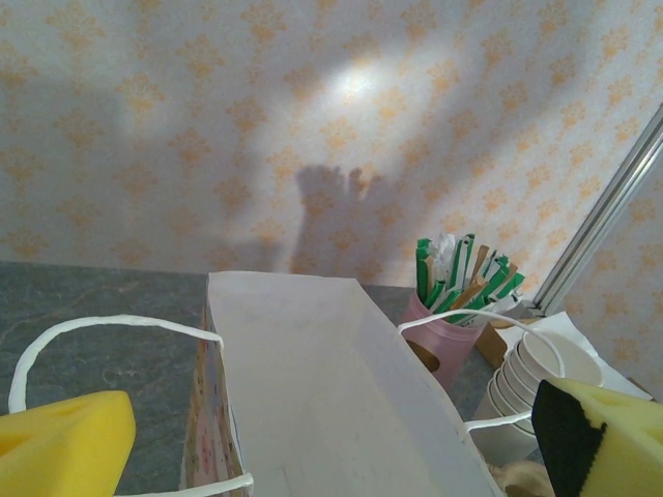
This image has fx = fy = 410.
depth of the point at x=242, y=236 27.3 inches.
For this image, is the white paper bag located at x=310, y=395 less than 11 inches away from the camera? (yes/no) No.
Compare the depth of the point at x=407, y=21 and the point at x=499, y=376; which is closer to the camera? The point at x=499, y=376.
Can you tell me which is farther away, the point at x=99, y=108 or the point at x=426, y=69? The point at x=426, y=69.
